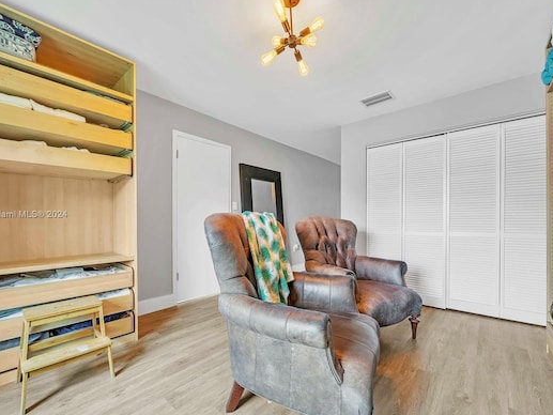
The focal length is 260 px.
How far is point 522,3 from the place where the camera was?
1.66 meters

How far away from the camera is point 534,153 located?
2419 mm

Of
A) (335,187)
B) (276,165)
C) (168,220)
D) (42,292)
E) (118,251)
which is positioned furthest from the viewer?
(335,187)

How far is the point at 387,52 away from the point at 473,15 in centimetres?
54

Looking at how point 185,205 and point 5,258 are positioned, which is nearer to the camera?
point 5,258

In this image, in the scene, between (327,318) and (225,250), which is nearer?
(327,318)

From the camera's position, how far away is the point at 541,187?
7.75ft

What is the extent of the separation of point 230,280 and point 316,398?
0.62 m

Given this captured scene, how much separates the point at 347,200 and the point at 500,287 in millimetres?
1787

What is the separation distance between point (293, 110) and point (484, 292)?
280cm

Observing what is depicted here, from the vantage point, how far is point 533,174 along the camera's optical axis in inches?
94.9

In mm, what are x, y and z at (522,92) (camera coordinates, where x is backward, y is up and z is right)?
(-2474, 1047, 2248)

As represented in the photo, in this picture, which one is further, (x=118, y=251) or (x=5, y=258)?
(x=118, y=251)

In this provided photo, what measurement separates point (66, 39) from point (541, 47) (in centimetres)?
347

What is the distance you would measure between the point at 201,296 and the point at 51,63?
8.67 ft

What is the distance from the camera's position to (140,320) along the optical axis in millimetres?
2480

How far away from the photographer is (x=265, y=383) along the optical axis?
3.74ft

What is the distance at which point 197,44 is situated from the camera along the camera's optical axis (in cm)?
198

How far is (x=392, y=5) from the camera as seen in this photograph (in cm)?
165

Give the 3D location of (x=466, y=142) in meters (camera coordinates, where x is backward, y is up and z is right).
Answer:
(-2.75, 0.66, 1.95)

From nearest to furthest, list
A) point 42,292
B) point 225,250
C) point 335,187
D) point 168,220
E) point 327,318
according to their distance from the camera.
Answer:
point 327,318
point 225,250
point 42,292
point 168,220
point 335,187

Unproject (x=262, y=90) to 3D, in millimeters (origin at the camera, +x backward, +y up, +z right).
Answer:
(-2703, 1184, -146)

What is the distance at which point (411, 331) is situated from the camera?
2264 mm
